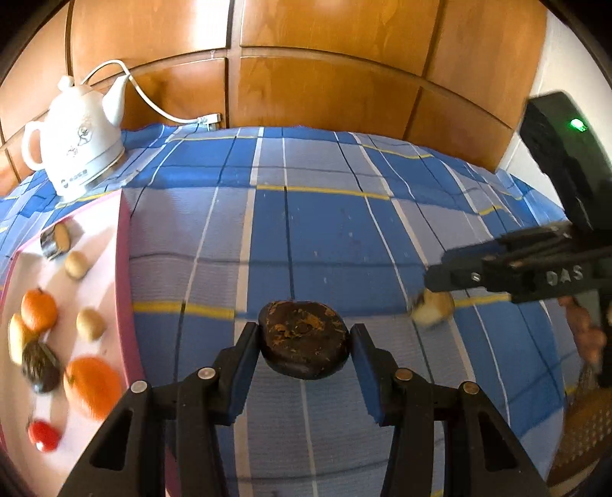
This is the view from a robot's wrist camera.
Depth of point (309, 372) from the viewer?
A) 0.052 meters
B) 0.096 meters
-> B
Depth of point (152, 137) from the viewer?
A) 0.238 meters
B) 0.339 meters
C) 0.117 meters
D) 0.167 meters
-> B
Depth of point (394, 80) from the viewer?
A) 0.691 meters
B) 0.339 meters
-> B
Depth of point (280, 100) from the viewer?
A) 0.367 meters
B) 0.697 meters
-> A
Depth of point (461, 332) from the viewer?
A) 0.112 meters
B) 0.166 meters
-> B
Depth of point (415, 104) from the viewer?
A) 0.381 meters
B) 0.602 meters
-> A
